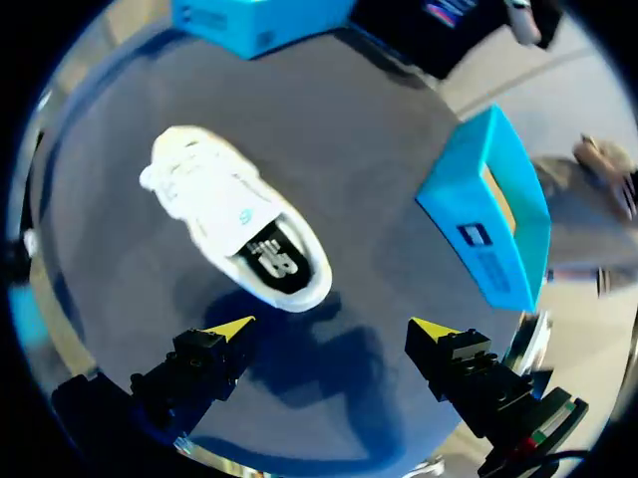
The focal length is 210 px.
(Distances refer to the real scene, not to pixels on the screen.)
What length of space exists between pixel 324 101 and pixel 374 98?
109 millimetres

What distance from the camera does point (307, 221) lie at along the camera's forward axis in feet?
0.927

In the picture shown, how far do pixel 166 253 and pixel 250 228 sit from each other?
0.550 feet

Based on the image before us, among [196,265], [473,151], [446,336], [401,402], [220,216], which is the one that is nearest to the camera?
[446,336]

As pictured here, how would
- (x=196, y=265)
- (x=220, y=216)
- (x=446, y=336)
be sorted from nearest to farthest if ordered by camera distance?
(x=446, y=336) < (x=220, y=216) < (x=196, y=265)

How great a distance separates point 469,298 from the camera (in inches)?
15.23

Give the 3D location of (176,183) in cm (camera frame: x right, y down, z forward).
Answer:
(-14.2, -5.6, 14.6)

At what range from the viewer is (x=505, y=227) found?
23.0 centimetres

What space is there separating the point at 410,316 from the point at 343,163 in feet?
0.902

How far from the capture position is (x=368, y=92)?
0.328 m

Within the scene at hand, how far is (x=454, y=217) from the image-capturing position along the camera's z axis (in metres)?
0.305

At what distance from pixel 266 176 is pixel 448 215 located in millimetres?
290

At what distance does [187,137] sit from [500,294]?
612 millimetres

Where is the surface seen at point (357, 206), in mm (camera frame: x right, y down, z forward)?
(36, -57, 306)

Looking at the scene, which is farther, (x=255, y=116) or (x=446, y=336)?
(x=255, y=116)

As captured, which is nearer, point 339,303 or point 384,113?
point 339,303

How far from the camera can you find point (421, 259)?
34.2cm

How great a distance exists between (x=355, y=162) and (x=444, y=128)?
28.2 cm

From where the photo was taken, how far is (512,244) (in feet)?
0.780

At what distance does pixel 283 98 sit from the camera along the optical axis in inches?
10.88

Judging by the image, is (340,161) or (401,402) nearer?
(340,161)

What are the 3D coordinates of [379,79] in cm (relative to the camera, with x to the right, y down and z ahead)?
(10.0, -35.8, 34.0)

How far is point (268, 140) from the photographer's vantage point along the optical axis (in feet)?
0.881
